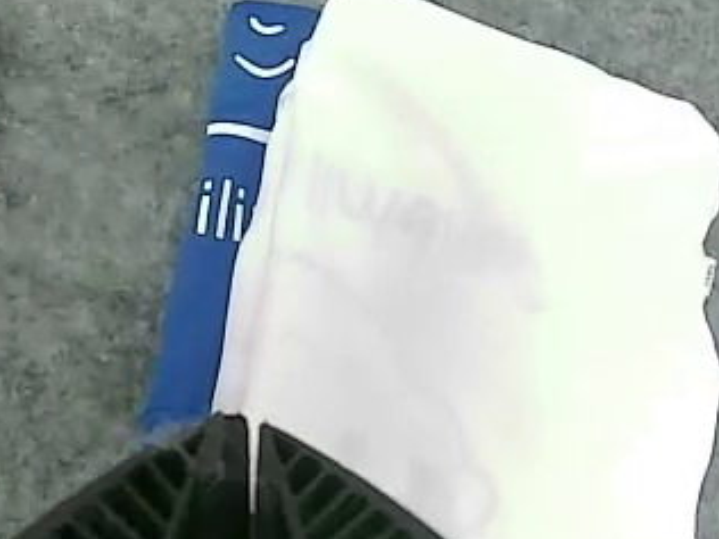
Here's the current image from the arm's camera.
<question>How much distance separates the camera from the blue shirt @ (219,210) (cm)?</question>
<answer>31.9 cm</answer>
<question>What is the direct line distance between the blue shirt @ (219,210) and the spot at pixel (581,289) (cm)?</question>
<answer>11.3 cm</answer>
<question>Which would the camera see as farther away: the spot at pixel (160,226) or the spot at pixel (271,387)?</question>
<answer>The spot at pixel (160,226)</answer>
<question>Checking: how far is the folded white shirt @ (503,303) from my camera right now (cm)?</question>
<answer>30.5 cm</answer>
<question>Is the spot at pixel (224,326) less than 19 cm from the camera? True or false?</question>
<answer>False</answer>
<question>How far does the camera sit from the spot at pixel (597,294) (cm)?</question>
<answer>30.6 cm</answer>
